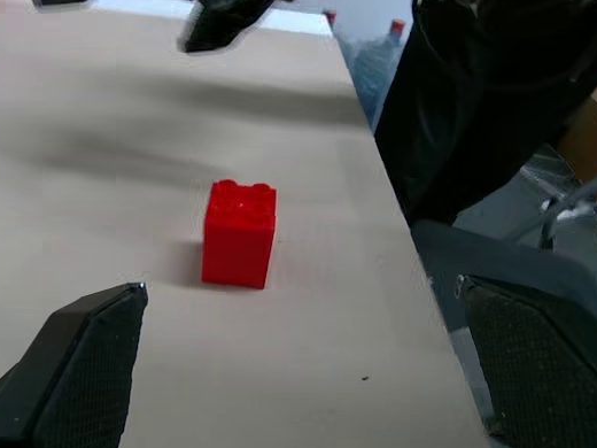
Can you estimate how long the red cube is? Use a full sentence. Based on the photo, the length of the red cube is estimated at 45 millimeters.
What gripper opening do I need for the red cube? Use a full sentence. Side to side, the width of the red cube is about 29 millimeters.
